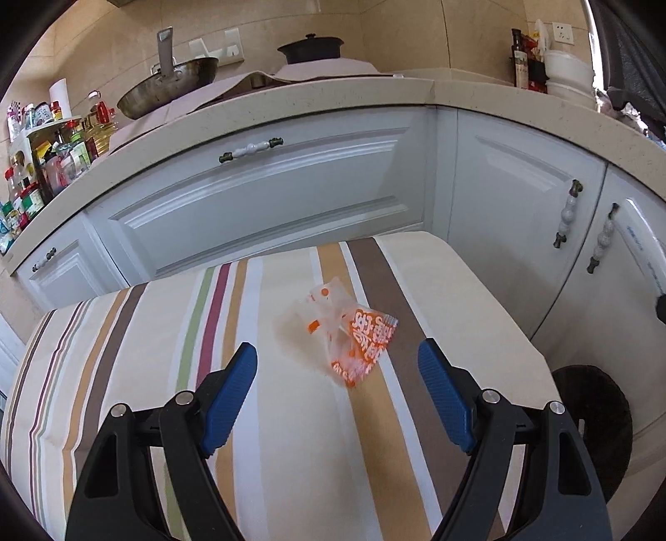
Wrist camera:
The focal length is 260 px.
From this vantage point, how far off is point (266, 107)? The depth is 351 mm.
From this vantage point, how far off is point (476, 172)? The depth is 442 mm.
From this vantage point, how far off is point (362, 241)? The depth is 265 mm.
